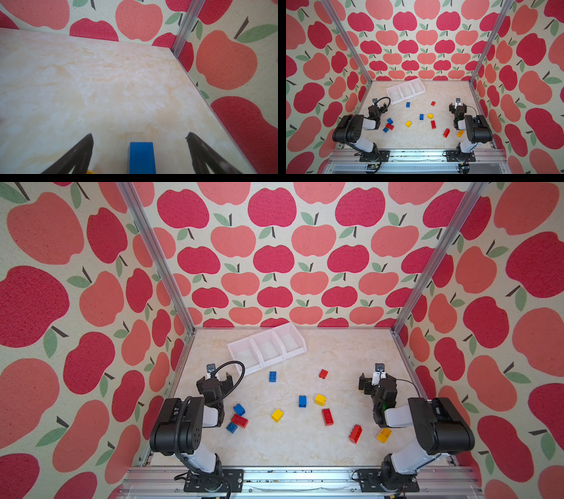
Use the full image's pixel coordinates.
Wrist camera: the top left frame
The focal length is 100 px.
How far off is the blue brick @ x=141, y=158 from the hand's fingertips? 5 centimeters.
